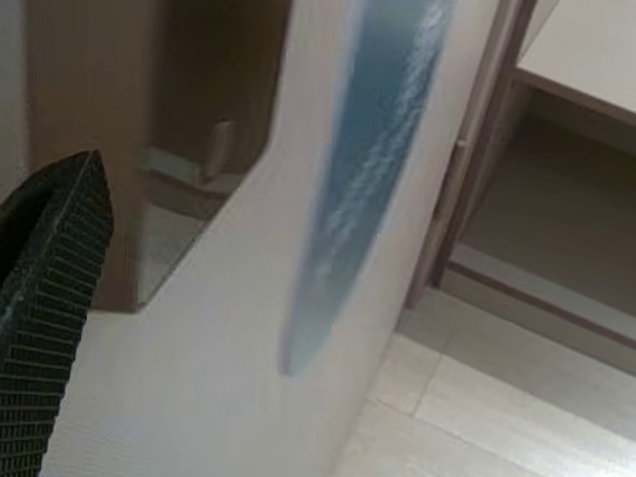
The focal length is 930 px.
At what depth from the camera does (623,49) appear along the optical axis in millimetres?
1224

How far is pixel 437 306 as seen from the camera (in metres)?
1.35

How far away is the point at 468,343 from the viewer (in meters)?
1.30

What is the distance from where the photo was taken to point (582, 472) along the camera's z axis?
3.860 feet

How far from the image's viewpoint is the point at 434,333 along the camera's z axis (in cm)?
130.9

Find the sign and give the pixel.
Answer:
[399,16]

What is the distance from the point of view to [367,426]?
1188 mm

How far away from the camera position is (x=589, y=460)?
1189 mm

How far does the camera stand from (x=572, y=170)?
1.54m
